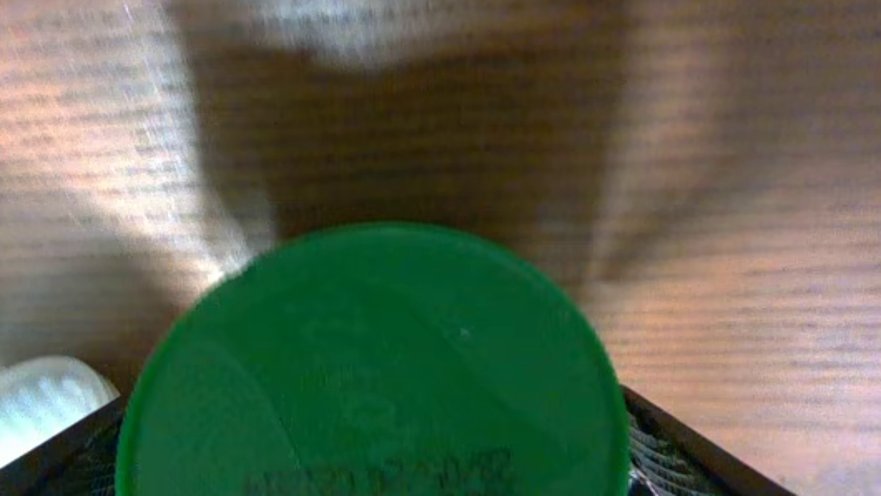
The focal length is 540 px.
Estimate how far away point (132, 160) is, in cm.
9.1
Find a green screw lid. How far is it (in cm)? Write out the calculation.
Pixel: (378, 390)
Endpoints: (140, 380), (615, 380)
Size in pixels = 615 - 140 = 475 px
Actual size ≈ 6.3 cm
Distance = focal length × actual size / size in pixels = 540 × 6.3 / 475 = 7.2 cm
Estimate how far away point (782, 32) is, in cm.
7.1
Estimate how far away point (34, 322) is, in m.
0.125
